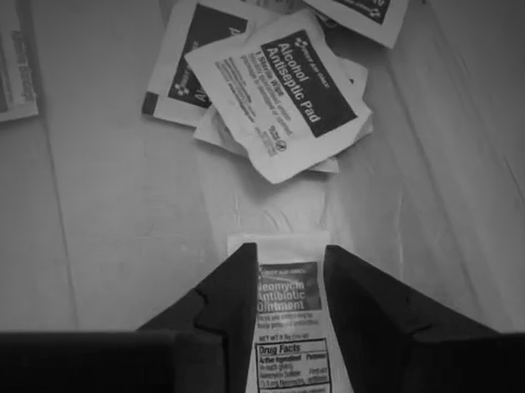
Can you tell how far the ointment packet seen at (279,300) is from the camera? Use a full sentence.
Relative to the camera, the ointment packet seen at (279,300) sits at a depth of 10.9 centimeters.
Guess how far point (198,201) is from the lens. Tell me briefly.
The camera sees point (198,201) at a depth of 11.3 centimeters.
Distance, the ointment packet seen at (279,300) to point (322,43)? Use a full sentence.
Taking depth into account, the ointment packet seen at (279,300) and point (322,43) are 8.7 centimeters apart.
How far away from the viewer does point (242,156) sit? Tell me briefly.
Point (242,156) is at a depth of 11.7 centimeters.
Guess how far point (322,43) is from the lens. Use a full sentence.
From the viewpoint of this photo, point (322,43) is 12.3 centimeters away.
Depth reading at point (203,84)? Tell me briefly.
The camera is separated from point (203,84) by 11.2 centimeters.
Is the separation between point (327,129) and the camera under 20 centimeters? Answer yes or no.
yes
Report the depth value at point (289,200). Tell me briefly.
The distance between the lens and point (289,200) is 11.6 centimeters.
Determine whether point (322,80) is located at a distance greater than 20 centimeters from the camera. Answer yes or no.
no
